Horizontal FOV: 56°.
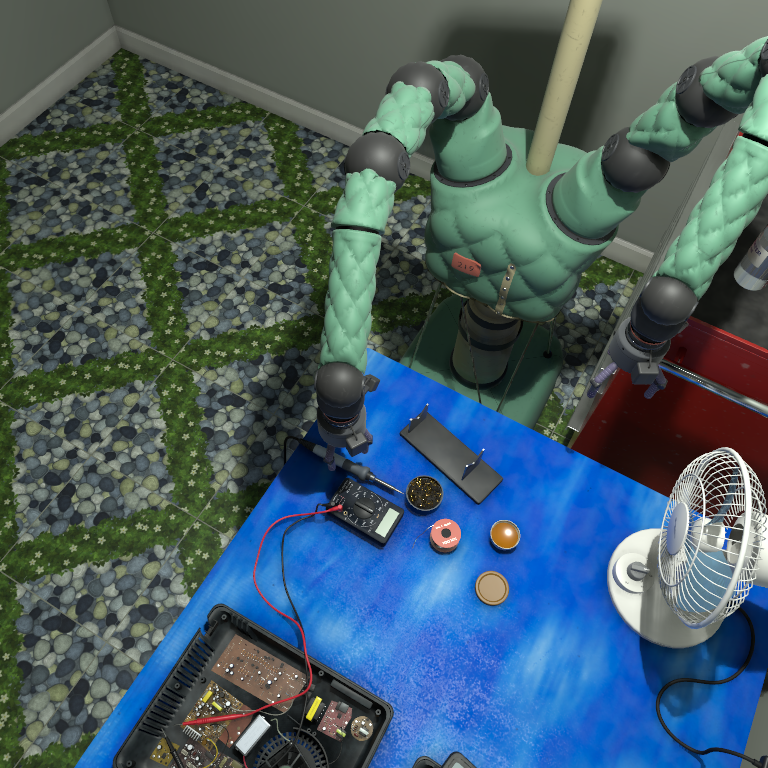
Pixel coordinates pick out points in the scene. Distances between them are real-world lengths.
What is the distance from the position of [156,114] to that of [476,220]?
2.011 meters

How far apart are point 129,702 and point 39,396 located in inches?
54.58

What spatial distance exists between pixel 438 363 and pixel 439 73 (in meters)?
1.062

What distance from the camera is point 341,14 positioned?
241.7 cm

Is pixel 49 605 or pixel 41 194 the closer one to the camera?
pixel 49 605

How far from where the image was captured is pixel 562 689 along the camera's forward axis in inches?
47.00

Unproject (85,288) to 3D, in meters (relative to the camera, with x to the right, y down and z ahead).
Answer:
(-1.038, -0.332, 2.485)

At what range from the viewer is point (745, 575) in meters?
1.020

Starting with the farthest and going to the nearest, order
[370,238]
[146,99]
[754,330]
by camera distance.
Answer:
[146,99] > [754,330] > [370,238]

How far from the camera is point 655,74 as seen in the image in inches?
79.83

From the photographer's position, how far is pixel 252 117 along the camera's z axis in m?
2.939

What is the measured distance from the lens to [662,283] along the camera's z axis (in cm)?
102.2

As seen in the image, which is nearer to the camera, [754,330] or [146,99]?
[754,330]

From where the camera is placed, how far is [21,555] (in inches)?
79.54

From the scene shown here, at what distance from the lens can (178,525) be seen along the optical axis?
207.9cm

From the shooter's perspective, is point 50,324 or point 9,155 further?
point 9,155

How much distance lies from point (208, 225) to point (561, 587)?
192.5 cm

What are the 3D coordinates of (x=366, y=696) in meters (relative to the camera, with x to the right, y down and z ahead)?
(-0.028, 0.500, 1.145)

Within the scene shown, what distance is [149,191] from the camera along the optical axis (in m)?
2.718

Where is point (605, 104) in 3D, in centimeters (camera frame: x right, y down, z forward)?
(67.5, -85.1, 217.8)

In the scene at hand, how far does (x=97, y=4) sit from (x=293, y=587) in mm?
2732

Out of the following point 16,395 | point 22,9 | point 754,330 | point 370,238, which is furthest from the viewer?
point 22,9

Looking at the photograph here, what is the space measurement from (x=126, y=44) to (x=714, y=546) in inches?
122.52
